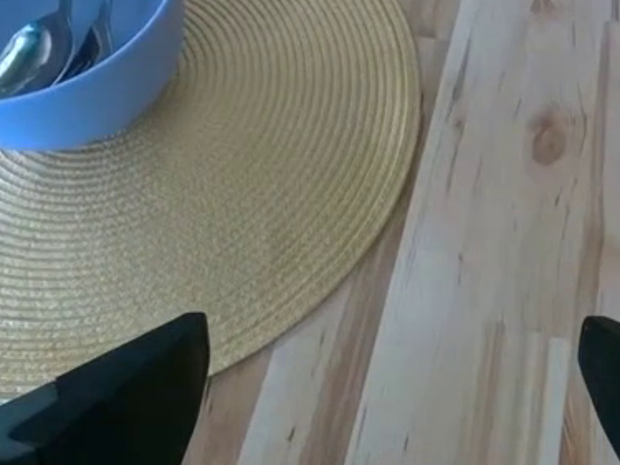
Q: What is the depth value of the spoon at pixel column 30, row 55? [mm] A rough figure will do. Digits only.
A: 291
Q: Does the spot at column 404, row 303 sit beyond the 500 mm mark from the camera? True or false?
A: false
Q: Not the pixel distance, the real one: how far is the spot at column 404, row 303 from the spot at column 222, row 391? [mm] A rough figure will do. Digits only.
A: 94
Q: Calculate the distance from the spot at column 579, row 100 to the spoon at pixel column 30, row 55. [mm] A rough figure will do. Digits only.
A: 303
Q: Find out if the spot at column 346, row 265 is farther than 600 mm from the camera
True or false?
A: false
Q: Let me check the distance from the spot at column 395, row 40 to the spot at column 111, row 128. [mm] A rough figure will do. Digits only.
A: 176
